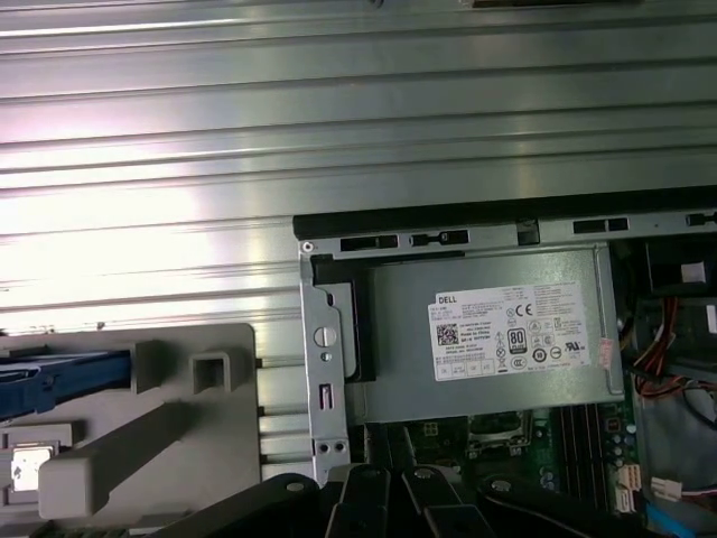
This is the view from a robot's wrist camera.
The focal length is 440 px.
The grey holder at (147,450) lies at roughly thirty centimetres from the camera.
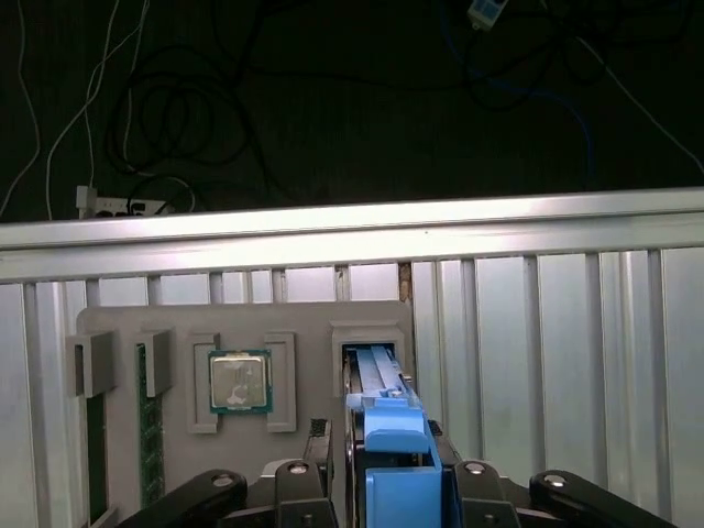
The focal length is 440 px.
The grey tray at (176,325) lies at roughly twenty-seven centimetres from the camera.
